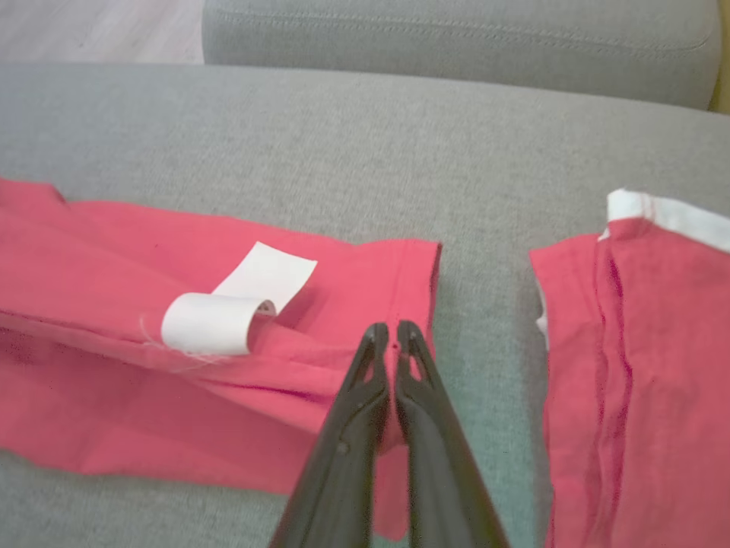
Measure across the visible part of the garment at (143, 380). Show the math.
True span ~ 12.4 cm
Endpoints: (129, 473), (171, 212)
Span in the image = sqrt((171 - 129)**2 + (473 - 212)**2) = 264 px
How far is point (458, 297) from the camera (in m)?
0.18
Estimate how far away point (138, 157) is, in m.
0.23
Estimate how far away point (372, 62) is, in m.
0.37
